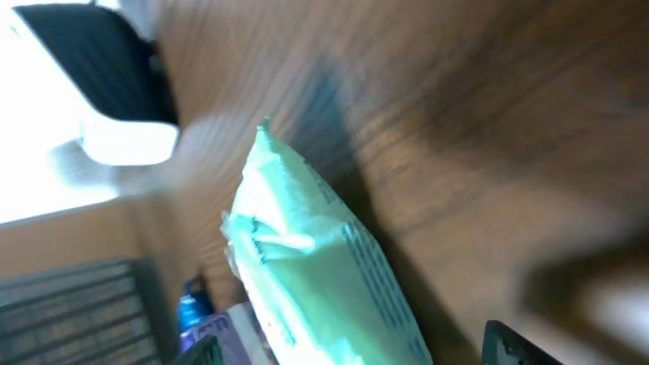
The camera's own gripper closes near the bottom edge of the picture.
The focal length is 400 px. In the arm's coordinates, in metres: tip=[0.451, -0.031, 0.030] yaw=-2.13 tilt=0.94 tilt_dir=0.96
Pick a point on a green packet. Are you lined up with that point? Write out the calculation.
Green packet: pixel (309, 263)
Where the gripper would land if it went straight down: (455, 303)
Gap right in the image: about -0.035 m
Gap up in the image: about 0.007 m
Image right, in the arm's axes = (cos(yaw), sin(yaw)) = (cos(-2.13), sin(-2.13)) = (-0.531, -0.848)
Image up, in the arm's axes = (-sin(yaw), cos(yaw)) = (0.848, -0.531)
Move = gap right * image right + gap up * image up = -0.035 * (-0.531, -0.848) + 0.007 * (0.848, -0.531) = (0.025, 0.026) m
Goal = tip + move = (0.451, -0.031) + (0.025, 0.026) = (0.476, -0.005) m
Distance to move = sqrt(0.025^2 + 0.026^2) = 0.036 m
Lined up (within 0.02 m)? 0.036 >= 0.02, so no
